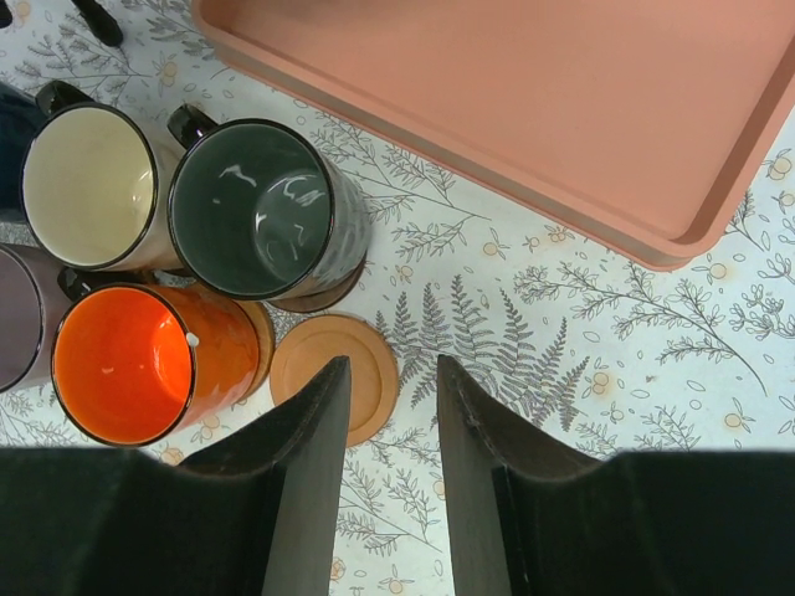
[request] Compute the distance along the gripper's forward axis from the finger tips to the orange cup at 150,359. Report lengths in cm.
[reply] 10.1 centimeters.
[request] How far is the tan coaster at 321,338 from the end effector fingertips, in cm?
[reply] 18.7 centimeters.
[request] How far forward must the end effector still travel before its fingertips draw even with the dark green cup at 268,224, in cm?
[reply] 16.9 centimeters.
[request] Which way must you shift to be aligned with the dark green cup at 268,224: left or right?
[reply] Left.
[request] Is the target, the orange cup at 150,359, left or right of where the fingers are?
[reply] Left.
